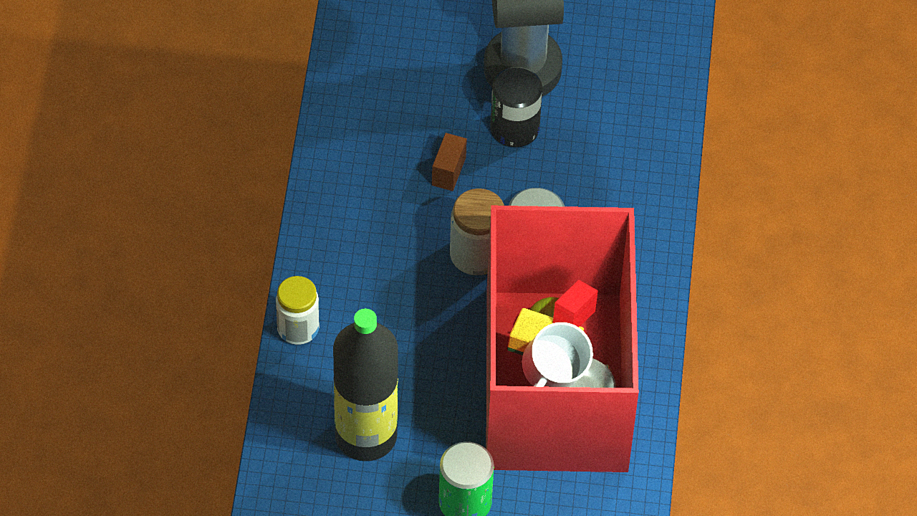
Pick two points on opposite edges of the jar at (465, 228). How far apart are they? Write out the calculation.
Actual span ≈ 5.9 cm
Opposite edges: (450, 225), (488, 234)
Span in the image = √((488 − 450)² + (234 − 225)²) = 39 px
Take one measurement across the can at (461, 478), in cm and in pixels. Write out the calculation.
Actual span ≈ 7.2 cm
Opposite edges: (439, 478), (492, 479)
Span in the image = √((492 − 439)² + (479 − 478)²) = 53 px
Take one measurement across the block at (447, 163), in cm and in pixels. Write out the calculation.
Actual span ≈ 8.0 cm
Opposite edges: (439, 187), (458, 136)
Span in the image = √((458 − 439)² + (187 − 136)²) = 54 px
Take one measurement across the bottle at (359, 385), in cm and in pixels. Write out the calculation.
Actual span ≈ 8.6 cm
Opposite edges: (334, 385), (397, 385)
Span in the image = 397 − 334 = 63 px
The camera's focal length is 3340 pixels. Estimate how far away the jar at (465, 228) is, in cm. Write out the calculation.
Distance from the camera = focal length × actual span ÷ span in the image = 3340 × 5.9 ÷ 39 = 505.3 cm
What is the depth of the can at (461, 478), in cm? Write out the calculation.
Distance from the camera = focal length × actual span ÷ span in the image = 3340 × 7.2 ÷ 53 = 453.7 cm
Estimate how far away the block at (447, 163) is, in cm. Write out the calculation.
Distance from the camera = focal length × actual span ÷ span in the image = 3340 × 8.0 ÷ 54 = 494.8 cm
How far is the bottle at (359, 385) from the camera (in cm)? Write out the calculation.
Distance from the camera = focal length × actual span ÷ span in the image = 3340 × 8.6 ÷ 63 = 455.9 cm
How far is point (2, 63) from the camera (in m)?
6.008
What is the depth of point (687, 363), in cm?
569.5
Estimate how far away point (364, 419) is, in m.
4.593
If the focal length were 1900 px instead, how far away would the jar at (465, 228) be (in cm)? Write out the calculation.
Distance from the camera = focal length × actual span ÷ span in the image = 1900 × 5.9 ÷ 39 = 287.4 cm
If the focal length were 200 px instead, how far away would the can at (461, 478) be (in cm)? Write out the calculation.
Distance from the camera = focal length × actual span ÷ span in the image = 200 × 7.2 ÷ 53 = 27.2 cm
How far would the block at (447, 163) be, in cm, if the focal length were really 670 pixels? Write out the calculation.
Distance from the camera = focal length × actual span ÷ span in the image = 670 × 8.0 ÷ 54 = 99.3 cm
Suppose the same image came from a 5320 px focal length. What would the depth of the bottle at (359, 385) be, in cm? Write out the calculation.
Distance from the camera = focal length × actual span ÷ span in the image = 5320 × 8.6 ÷ 63 = 726.2 cm
